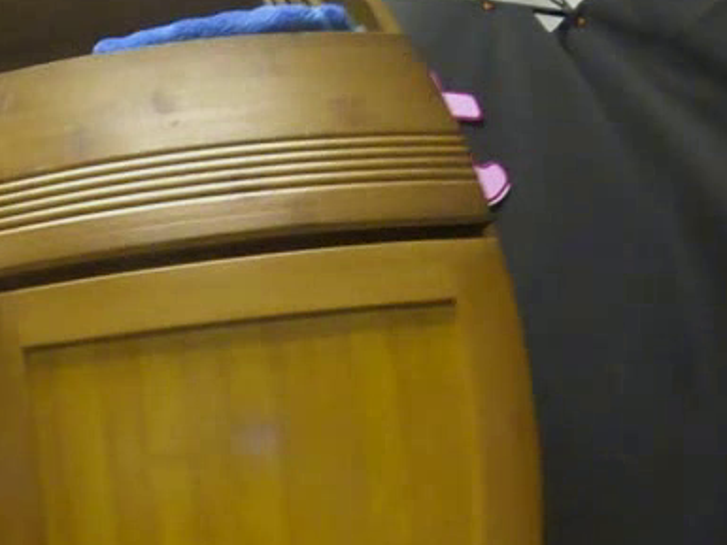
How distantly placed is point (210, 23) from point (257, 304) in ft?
0.807

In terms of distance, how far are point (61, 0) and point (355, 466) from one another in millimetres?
676

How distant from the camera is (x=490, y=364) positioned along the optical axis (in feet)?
0.974

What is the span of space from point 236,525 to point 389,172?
21.8 cm

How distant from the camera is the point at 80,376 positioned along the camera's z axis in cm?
25.6

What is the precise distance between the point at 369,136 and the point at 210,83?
94mm

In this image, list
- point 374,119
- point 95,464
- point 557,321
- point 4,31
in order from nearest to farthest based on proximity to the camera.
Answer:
1. point 95,464
2. point 374,119
3. point 4,31
4. point 557,321

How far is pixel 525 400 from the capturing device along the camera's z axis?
0.964ft

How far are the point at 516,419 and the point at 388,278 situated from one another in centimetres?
9.9

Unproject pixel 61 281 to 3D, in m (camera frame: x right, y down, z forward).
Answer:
(-0.150, 0.002, 0.278)

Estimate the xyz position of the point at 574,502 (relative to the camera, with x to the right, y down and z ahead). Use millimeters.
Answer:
(356, 349, 843)

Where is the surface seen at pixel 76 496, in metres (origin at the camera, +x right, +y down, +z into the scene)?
(-0.129, 0.118, 0.237)

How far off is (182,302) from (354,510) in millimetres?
137

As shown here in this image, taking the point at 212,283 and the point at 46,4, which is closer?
the point at 212,283

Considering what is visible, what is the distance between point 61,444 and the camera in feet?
0.799

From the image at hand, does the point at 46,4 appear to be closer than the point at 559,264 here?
Yes

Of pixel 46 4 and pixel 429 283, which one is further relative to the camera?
pixel 46 4

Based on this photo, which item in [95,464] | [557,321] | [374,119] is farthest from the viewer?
[557,321]

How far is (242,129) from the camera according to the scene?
1.058ft

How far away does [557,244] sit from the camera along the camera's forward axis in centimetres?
95.8

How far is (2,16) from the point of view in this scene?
1.842 ft

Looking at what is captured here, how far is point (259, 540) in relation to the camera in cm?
24.9

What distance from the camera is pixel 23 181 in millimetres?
287
